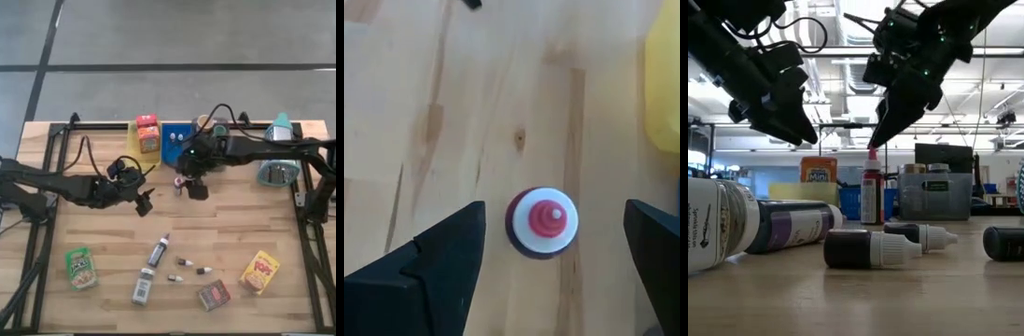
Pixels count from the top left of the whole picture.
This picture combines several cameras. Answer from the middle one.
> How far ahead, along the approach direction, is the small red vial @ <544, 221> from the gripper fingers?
1.2 centimeters
